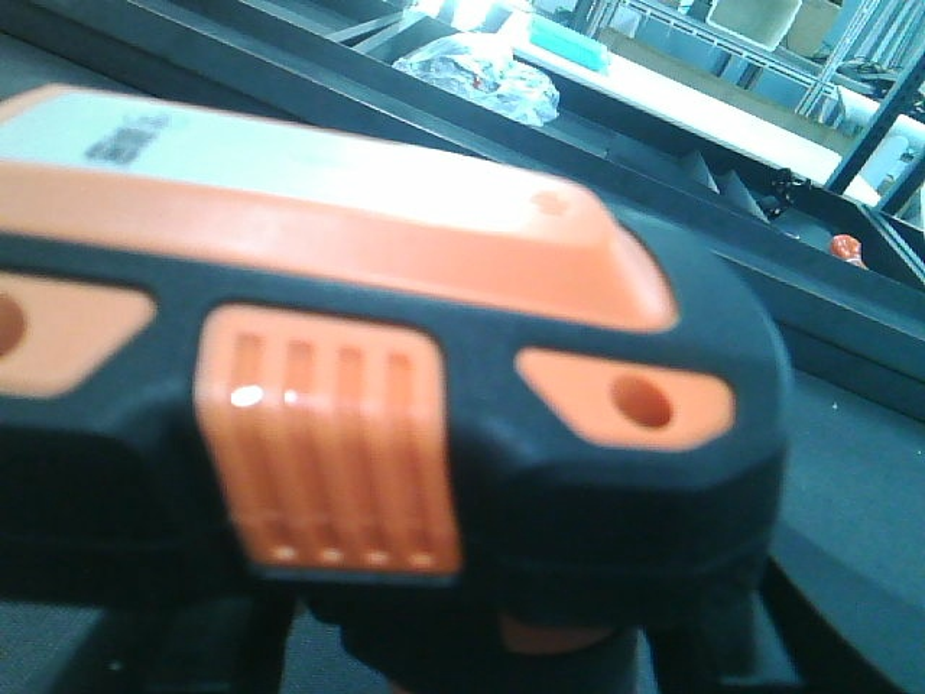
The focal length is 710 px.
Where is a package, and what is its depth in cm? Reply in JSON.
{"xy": [473, 65], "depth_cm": 129.0}
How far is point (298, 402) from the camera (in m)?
0.055
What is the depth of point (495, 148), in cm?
88.1
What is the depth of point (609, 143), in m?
1.532
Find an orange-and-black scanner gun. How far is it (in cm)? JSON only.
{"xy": [383, 382], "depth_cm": 5.7}
